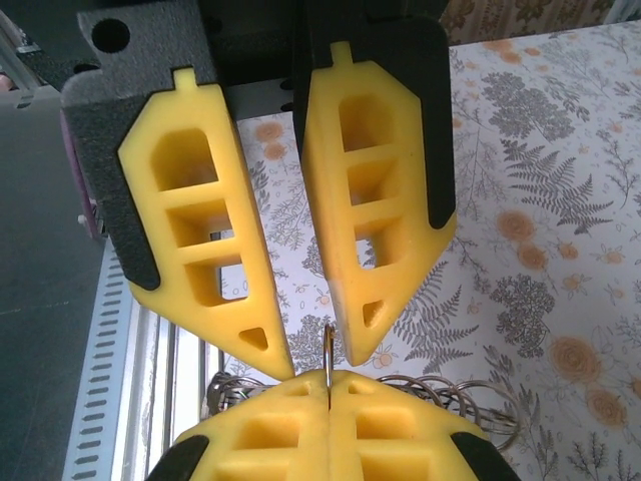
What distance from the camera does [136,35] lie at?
6.7cm

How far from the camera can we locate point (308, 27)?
70 mm

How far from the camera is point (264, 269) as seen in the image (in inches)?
3.10

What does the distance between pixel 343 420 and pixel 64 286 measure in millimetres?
444

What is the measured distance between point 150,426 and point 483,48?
2.225ft

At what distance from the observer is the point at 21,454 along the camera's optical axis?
32.4cm

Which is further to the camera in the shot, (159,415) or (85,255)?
(85,255)

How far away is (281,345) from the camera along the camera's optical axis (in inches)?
3.30

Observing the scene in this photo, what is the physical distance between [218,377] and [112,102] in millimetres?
322

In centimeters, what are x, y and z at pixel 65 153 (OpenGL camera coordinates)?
(-35.2, 11.8, -52.8)

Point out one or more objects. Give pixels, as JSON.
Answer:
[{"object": "keyring", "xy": [328, 348]}]

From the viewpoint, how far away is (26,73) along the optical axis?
598 mm

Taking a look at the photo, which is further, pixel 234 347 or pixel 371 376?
pixel 371 376

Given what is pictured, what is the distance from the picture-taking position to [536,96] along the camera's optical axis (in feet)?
1.790

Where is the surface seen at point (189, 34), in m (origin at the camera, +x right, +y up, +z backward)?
(-0.023, 0.036, -0.068)

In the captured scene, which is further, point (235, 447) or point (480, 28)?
point (480, 28)

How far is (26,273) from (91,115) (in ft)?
1.510

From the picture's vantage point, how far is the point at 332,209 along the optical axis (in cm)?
7.9
